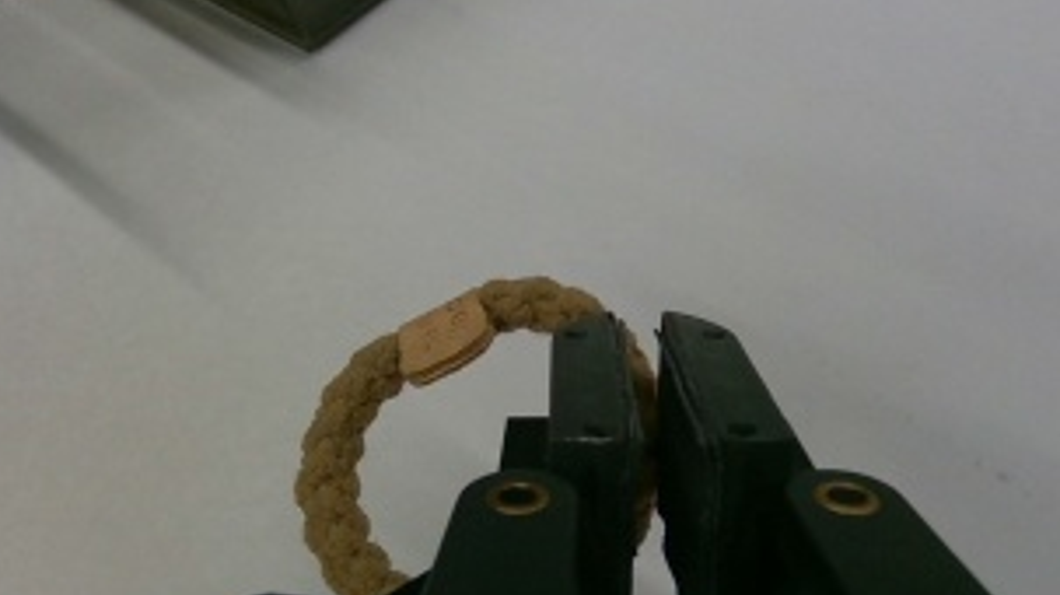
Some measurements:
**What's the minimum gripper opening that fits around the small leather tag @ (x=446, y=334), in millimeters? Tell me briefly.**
To fit around the small leather tag @ (x=446, y=334), the fingers should spread 12 mm.

